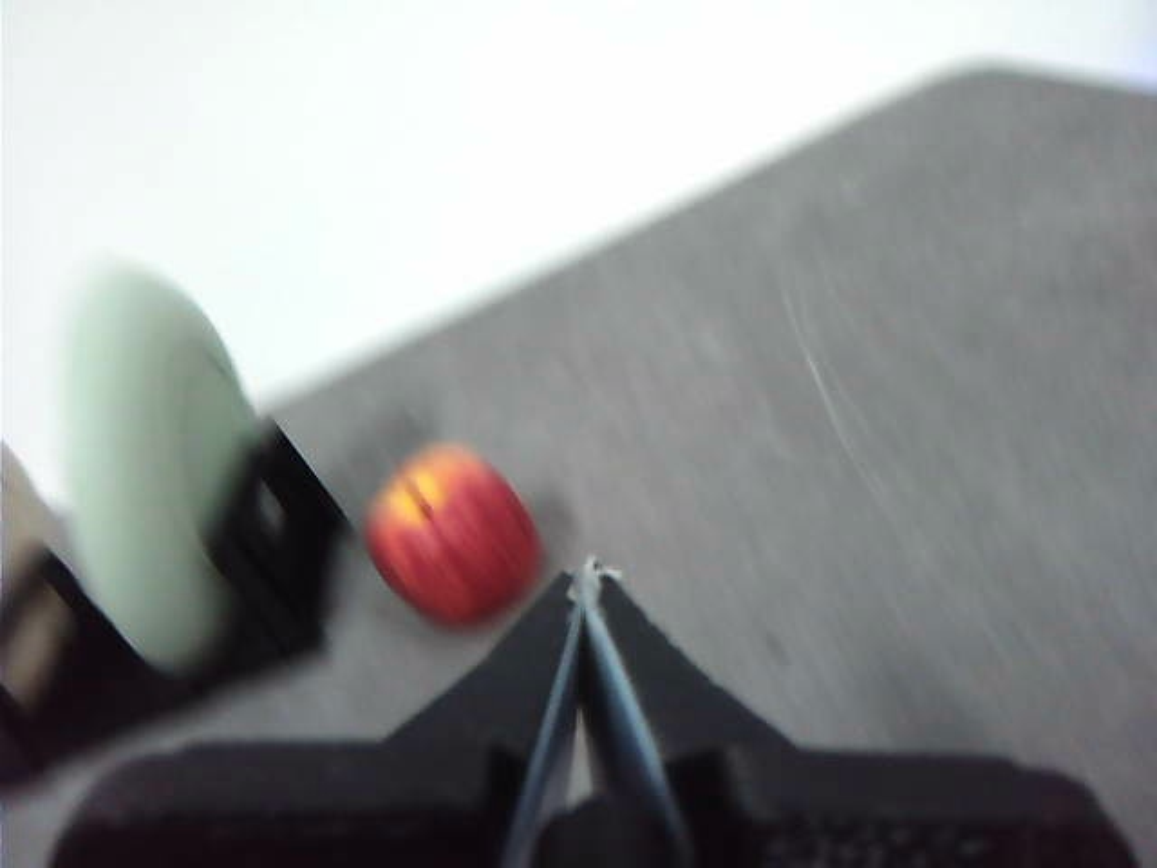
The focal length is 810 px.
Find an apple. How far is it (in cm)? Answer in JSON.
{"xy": [452, 537], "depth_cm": 35.1}
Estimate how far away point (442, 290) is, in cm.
75.4
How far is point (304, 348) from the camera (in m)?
0.764
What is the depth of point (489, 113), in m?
0.685
